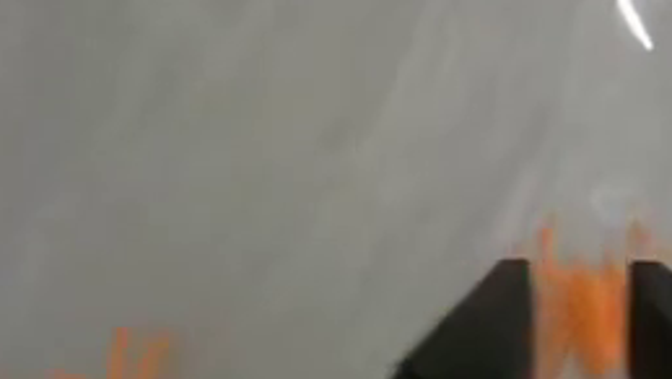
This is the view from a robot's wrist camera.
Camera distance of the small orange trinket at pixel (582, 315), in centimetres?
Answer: Approximately 13.1cm.
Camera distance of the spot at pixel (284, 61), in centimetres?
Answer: Approximately 16.5cm.
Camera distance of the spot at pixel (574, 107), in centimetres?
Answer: Approximately 14.9cm.
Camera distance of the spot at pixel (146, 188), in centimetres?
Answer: Approximately 15.7cm.
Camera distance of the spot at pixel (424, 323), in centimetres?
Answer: Approximately 13.6cm.
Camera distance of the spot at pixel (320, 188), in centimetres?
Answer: Approximately 15.1cm.
